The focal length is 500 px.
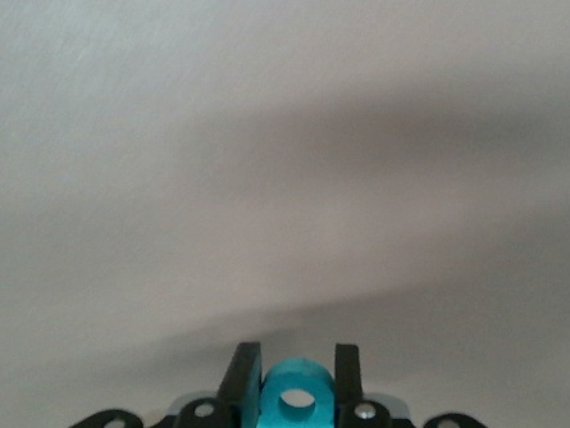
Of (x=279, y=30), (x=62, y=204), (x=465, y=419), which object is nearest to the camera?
(x=465, y=419)

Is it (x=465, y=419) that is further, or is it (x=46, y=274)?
(x=46, y=274)

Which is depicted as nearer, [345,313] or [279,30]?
[279,30]

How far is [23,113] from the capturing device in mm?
172

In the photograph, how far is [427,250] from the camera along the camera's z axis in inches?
7.01

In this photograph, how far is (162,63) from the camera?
0.540 ft

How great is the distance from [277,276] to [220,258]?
2.1 centimetres

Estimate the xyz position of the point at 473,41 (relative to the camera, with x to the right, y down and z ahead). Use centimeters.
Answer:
(6.2, -5.7, 15.7)

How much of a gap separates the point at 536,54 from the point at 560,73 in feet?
0.04

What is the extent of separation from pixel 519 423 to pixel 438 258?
82 mm

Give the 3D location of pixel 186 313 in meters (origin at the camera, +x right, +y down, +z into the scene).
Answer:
(-0.036, 0.037, 0.190)

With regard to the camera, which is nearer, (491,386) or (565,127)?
(565,127)

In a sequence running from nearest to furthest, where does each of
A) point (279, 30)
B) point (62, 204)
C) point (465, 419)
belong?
point (465, 419)
point (279, 30)
point (62, 204)

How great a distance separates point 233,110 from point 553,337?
14.9 centimetres

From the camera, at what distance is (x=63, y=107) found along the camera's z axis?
170mm

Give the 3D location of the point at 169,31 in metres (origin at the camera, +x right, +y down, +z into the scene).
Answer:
(-0.037, -0.059, 0.162)

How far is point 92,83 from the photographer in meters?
0.17

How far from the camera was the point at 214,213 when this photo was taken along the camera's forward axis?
17.8cm

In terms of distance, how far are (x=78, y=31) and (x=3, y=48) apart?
0.03m

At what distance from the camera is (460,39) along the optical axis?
157mm

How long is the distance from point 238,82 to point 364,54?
4.3cm

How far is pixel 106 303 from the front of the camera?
0.19 m

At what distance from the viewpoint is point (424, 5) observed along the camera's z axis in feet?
0.51
